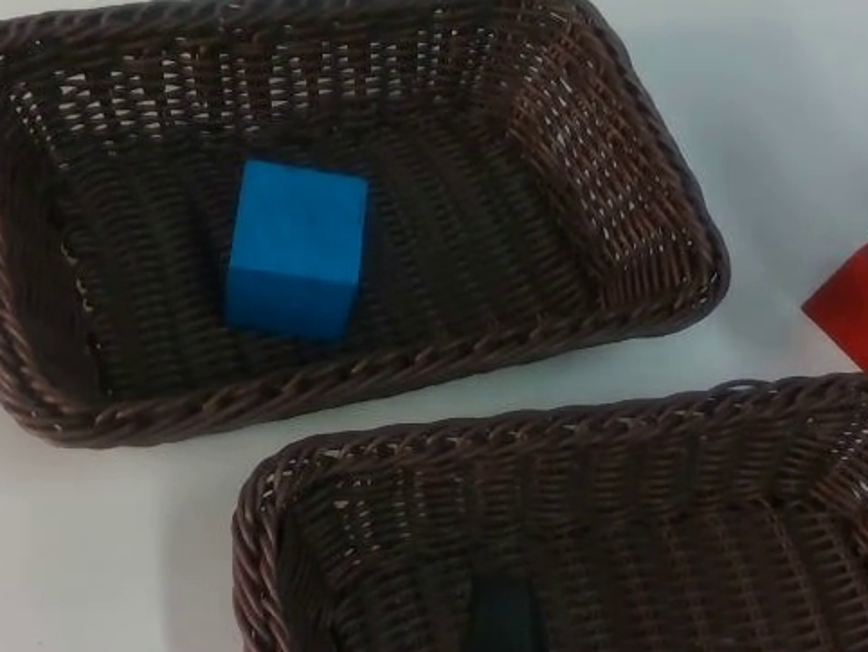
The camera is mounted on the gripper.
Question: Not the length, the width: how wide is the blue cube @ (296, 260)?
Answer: 1.9 in

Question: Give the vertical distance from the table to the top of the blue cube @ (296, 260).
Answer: 2.7 in

